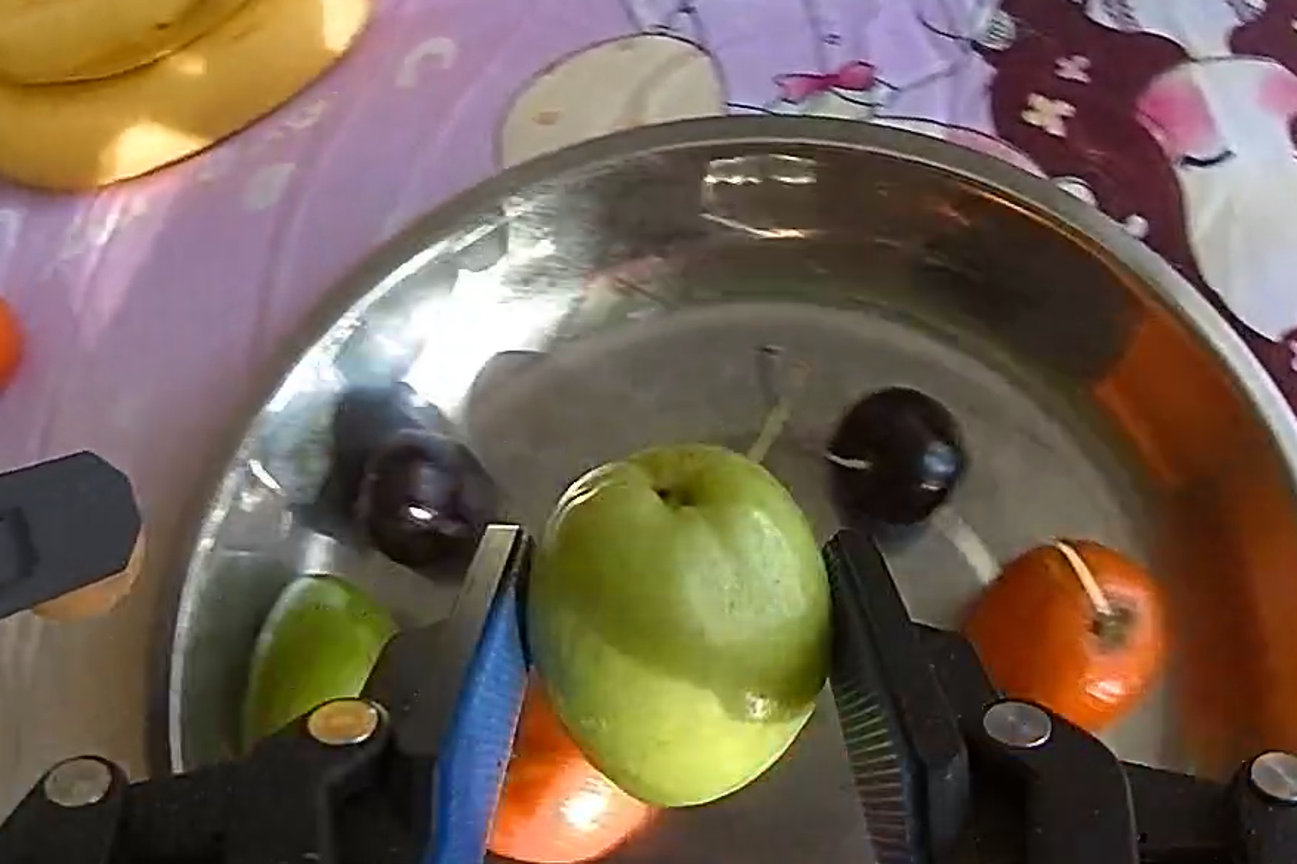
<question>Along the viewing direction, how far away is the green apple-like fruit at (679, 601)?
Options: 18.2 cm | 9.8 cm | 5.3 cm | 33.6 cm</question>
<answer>9.8 cm</answer>
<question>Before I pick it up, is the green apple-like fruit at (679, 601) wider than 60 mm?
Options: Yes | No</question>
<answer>No</answer>
